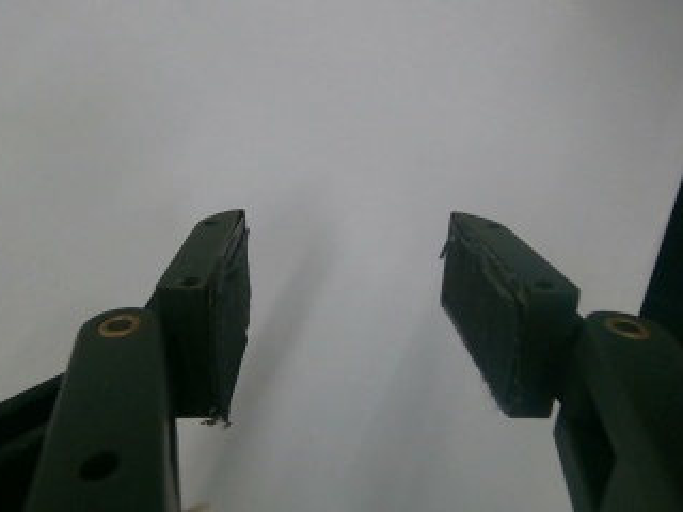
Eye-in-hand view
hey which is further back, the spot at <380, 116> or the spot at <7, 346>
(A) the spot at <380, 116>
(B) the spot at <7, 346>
(A) the spot at <380, 116>
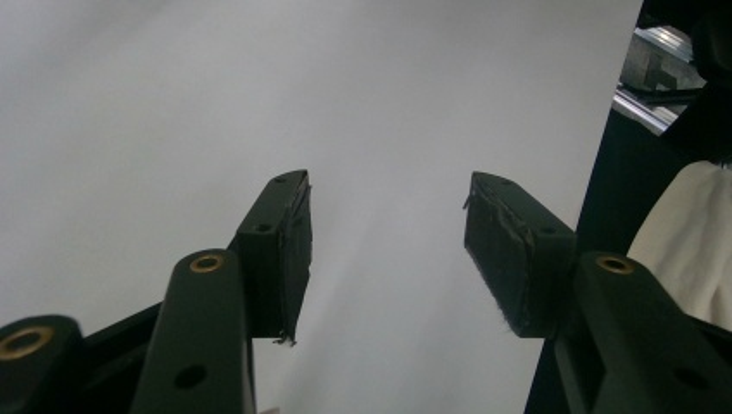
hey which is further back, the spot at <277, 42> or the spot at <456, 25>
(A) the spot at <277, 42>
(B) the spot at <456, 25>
(B) the spot at <456, 25>
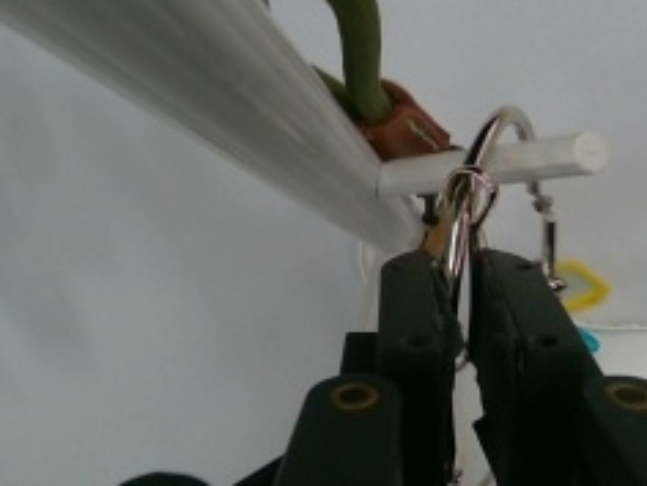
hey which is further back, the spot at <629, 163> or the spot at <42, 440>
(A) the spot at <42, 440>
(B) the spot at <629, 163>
(A) the spot at <42, 440>
